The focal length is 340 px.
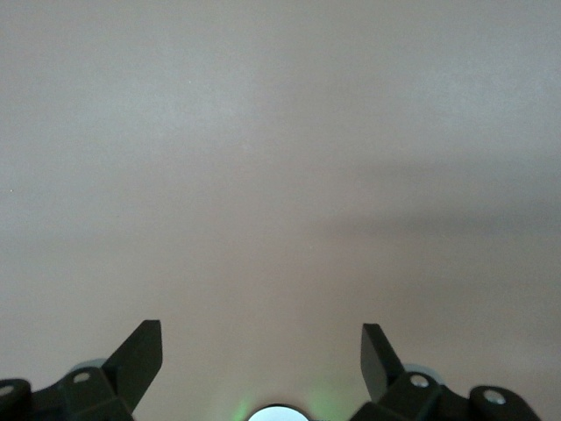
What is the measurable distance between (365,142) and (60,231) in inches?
22.53

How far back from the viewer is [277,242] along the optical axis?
2.005ft

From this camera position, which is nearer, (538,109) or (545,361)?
(538,109)

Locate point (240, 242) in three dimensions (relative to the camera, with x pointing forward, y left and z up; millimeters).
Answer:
(614, 77, -51)

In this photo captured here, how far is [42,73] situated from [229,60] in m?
0.31

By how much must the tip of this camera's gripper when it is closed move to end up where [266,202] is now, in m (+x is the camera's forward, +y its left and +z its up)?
(0.430, 0.018, 0.083)

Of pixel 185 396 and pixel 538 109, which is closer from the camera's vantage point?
pixel 538 109

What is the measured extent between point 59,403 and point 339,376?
657 mm

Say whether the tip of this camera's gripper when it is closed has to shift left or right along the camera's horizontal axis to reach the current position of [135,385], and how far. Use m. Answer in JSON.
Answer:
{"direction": "left", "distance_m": 0.045}

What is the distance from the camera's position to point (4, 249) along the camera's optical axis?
634 mm

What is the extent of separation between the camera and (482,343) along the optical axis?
641 mm

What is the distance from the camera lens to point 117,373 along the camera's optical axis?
0.11 meters

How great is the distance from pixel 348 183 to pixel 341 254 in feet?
0.42

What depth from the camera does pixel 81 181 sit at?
59.9cm

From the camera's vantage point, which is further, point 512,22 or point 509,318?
point 509,318

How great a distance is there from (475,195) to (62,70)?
28.47 inches

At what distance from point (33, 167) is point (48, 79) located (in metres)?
0.16

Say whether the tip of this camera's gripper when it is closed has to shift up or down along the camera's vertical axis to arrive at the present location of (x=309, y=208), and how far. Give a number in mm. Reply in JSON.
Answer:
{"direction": "up", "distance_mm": 73}

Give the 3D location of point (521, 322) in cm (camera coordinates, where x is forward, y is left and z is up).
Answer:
(62.8, -44.5, -20.1)

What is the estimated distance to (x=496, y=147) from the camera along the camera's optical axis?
0.56 m

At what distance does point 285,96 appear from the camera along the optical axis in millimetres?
553

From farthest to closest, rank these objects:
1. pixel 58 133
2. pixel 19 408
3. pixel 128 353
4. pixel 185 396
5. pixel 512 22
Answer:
pixel 185 396 → pixel 58 133 → pixel 512 22 → pixel 128 353 → pixel 19 408

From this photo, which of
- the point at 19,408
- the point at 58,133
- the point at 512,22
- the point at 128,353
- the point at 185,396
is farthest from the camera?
the point at 185,396

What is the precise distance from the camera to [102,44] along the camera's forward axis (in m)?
0.54

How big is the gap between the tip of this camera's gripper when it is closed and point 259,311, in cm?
49.7

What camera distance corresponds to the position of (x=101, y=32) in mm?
540

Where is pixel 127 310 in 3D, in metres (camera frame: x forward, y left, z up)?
(0.655, 0.302, -0.187)
